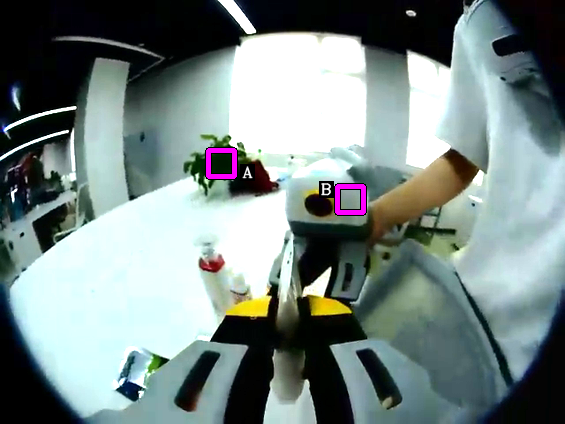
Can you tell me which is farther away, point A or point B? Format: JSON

{"value": "point A"}

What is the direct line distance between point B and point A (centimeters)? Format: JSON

{"value_cm": 89.5}

